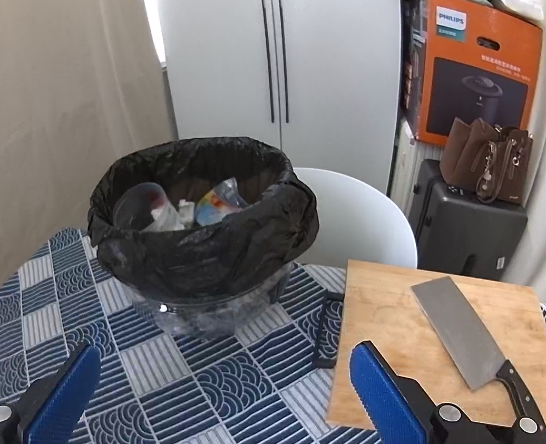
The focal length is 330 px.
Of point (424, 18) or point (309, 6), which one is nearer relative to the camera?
point (424, 18)

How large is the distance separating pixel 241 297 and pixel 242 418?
0.138 metres

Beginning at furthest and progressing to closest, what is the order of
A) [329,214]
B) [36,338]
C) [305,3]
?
[305,3] > [329,214] > [36,338]

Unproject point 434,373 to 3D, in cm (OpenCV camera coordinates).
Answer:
(20.2, 17.2, 32.5)

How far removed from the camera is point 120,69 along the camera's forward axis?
101.2 centimetres

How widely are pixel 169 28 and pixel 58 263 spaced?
44.96 inches

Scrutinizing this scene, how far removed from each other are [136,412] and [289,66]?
127.4cm

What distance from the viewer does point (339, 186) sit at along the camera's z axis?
0.593 metres

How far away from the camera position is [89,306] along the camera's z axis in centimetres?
43.0

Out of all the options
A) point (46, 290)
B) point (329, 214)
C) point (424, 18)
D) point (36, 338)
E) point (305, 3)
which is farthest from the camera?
point (305, 3)

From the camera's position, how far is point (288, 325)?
41.1 centimetres

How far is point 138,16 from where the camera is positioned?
3.429 ft

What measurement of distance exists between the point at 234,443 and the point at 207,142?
39.0cm

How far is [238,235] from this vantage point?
272mm

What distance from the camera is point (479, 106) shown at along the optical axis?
0.875 meters

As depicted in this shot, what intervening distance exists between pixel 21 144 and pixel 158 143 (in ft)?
2.408

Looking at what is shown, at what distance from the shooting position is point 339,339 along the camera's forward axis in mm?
376

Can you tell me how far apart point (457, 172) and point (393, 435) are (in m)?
0.990

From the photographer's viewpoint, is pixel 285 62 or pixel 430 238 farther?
pixel 285 62

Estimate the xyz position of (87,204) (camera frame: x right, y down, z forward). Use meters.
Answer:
(-0.605, -0.071, 0.943)

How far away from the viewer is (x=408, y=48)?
107.8 cm

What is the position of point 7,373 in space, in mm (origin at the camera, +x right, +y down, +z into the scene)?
(-379, 214, 313)

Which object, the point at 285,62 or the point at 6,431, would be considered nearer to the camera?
the point at 6,431
